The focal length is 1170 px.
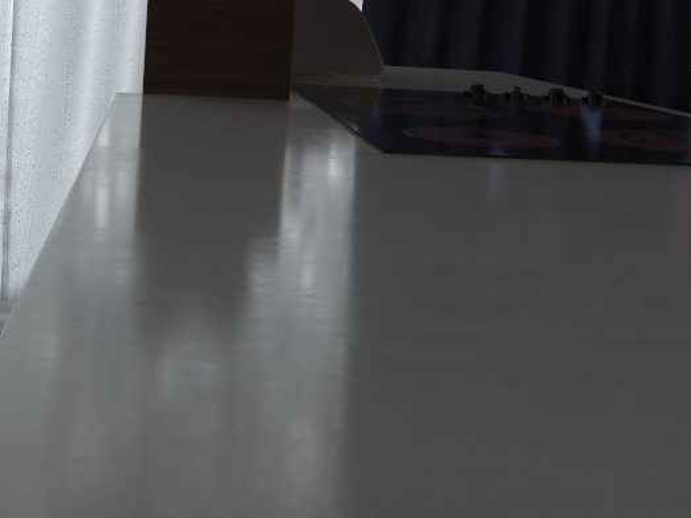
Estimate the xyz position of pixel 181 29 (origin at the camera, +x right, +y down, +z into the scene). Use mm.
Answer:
(-198, -273, 1386)

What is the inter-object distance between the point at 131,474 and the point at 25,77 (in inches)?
116

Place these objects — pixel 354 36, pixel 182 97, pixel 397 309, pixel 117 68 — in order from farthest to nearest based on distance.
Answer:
pixel 117 68 > pixel 354 36 > pixel 182 97 > pixel 397 309

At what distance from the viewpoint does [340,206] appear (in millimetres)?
695

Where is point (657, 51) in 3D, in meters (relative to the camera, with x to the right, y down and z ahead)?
(0.89, -0.59, 3.27)

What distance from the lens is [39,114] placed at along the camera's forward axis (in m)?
3.11

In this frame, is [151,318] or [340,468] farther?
[151,318]

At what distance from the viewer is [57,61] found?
10.0 ft

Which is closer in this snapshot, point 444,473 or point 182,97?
point 444,473

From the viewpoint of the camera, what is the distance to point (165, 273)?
0.50m

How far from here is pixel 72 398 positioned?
0.35 meters

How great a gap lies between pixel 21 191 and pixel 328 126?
2.16 metres

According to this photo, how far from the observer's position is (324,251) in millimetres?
567

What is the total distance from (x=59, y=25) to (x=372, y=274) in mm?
2707

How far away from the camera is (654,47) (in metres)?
3.28

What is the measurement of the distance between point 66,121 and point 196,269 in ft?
8.76

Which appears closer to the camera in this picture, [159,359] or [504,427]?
[504,427]

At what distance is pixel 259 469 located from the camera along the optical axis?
31 centimetres

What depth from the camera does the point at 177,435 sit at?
0.32 metres

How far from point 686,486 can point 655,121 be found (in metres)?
1.16

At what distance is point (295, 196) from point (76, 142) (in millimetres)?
2525

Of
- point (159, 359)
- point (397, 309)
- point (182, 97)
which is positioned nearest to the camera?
point (159, 359)

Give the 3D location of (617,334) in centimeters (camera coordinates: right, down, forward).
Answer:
(10, 3, 45)
